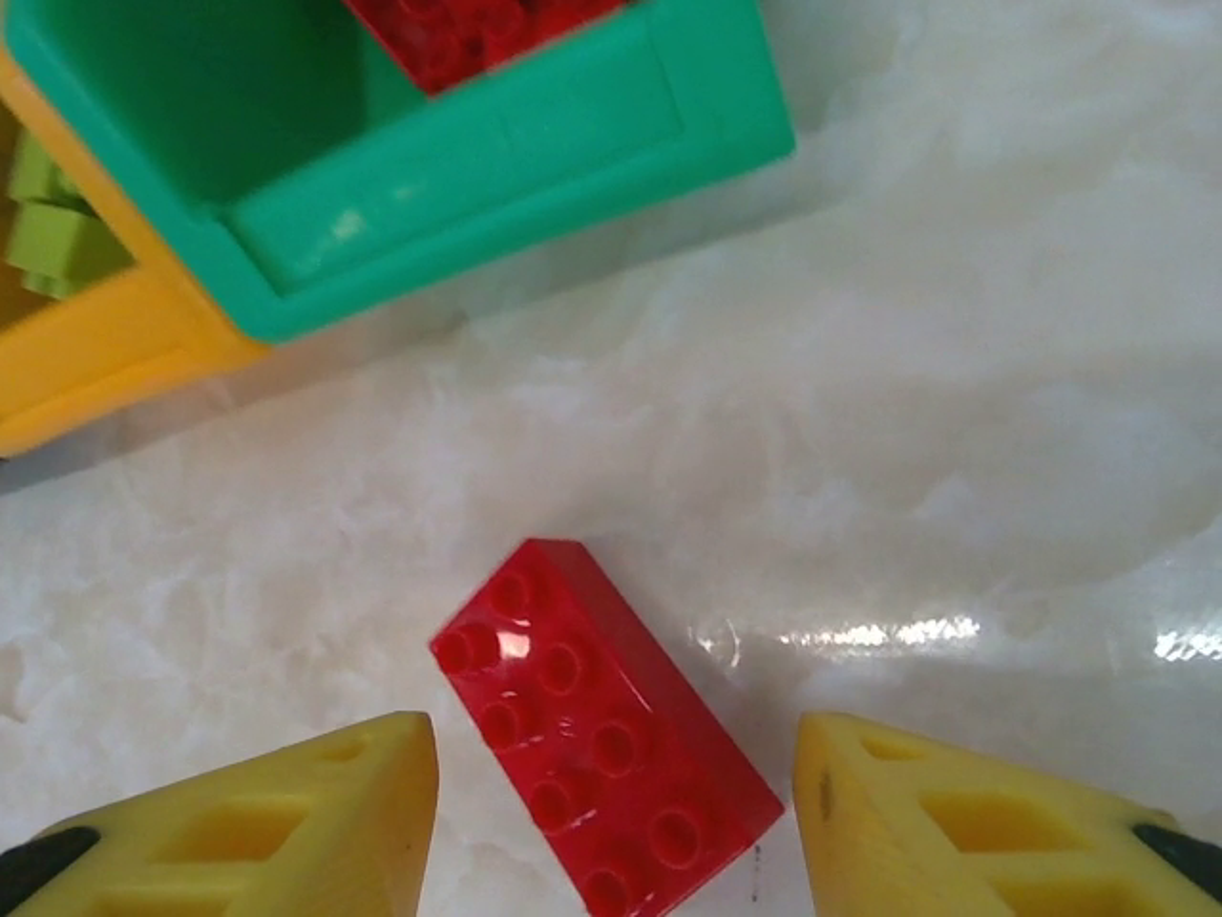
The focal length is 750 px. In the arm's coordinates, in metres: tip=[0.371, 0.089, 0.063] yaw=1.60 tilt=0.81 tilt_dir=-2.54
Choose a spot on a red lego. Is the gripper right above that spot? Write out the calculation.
Red lego: pixel (631, 774)
Spot straight below the gripper: (747, 710)
Error right in the picture ~ -0.014 m
Error up in the picture ~ -0.010 m
Picture right, in the arm's axes = (cos(yaw), sin(yaw)) = (cos(1.60), sin(1.60)) = (-0.029, 1.000)
Picture up, in the arm's axes = (-sin(yaw), cos(yaw)) = (-1.000, -0.029)
Move = error right * picture right + error up * picture up = -0.014 * (-0.029, 1.000) + (-0.010) * (-1.000, -0.029) = (0.010, -0.014) m
New position = tip + move = (0.371, 0.089) + (0.010, -0.014) = (0.381, 0.075) m
Length of the move = sqrt(0.010**2 + (-0.014)**2) = 0.017 m
Lined up (within 0.02 m)? 0.017 < 0.02, so yes
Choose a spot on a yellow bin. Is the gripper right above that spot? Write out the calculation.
Yellow bin: pixel (142, 333)
Spot straight below the gripper: (747, 710)
Error right in the picture ~ -0.128 m
Error up in the picture ~ 0.083 m
Picture right, in the arm's axes = (cos(yaw), sin(yaw)) = (cos(1.60), sin(1.60)) = (-0.029, 1.000)
Picture up, in the arm's axes = (-sin(yaw), cos(yaw)) = (-1.000, -0.029)
Move = error right * picture right + error up * picture up = -0.128 * (-0.029, 1.000) + 0.083 * (-1.000, -0.029) = (-0.079, -0.130) m
New position = tip + move = (0.371, 0.089) + (-0.079, -0.130) = (0.292, -0.041) m
Length of the move = sqrt((-0.079)**2 + (-0.130)**2) = 0.152 m
Lined up (within 0.02 m)? 0.152 >= 0.02, so no
